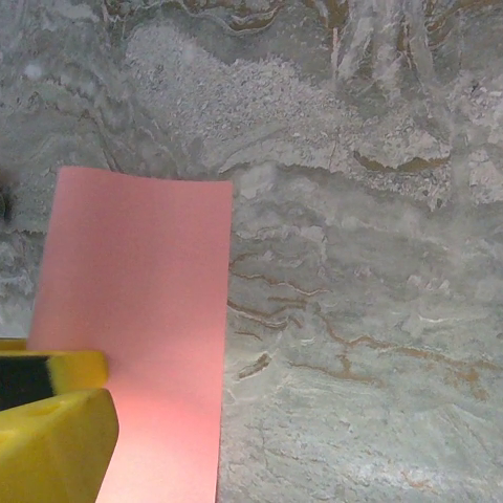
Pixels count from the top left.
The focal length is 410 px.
Determine if the sheet at (145, 315) is positioned left of the end effector. Return JSON.
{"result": true}
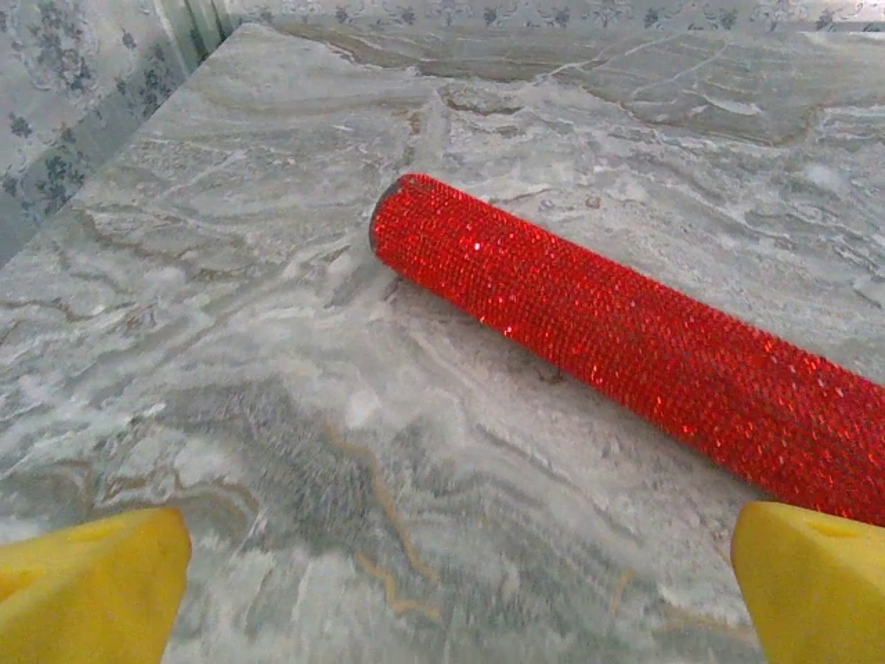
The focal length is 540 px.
Determine if the red cylinder is positioned left of the end effector. Return JSON.
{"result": false}
